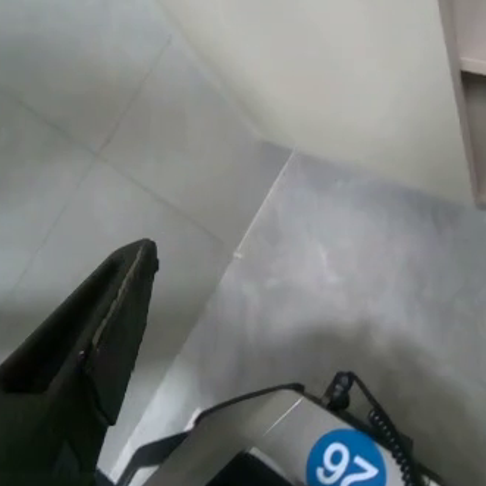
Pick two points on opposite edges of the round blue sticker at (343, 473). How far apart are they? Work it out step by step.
Real span ≈ 9.3 cm
Edges: (306, 473), (385, 473)
Span in the image = 385 - 306 = 79 px
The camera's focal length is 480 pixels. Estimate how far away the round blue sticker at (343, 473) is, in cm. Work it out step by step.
Depth = focal length * real span / span in the image = 480 * 9.3 / 79 = 56.5 cm
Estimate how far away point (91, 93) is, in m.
0.63
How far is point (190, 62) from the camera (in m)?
0.72
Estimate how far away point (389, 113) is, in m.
0.58
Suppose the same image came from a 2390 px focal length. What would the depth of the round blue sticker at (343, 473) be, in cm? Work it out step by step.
Depth = focal length * real span / span in the image = 2390 * 9.3 / 79 = 281.4 cm
